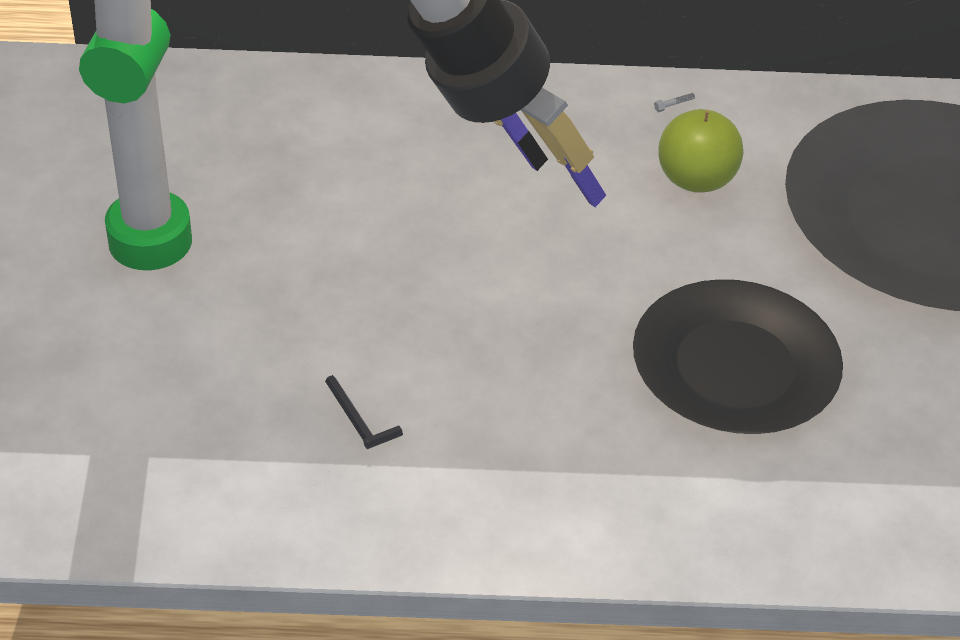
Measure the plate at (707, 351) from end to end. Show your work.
Real size ≈ 16.2 cm
Opposite edges: (634, 339), (841, 373)
Size in the image = sqrt((841 - 634)^2 + (373 - 339)^2) = 210 px
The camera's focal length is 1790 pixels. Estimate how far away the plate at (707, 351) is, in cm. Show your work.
Depth = focal length * real size / size in the image = 1790 * 16.2 / 210 = 138.1 cm
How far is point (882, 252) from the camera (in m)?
1.496
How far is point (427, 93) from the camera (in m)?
1.624
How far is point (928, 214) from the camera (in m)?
1.530
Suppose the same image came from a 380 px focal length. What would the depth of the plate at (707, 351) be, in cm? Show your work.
Depth = focal length * real size / size in the image = 380 * 16.2 / 210 = 29.3 cm
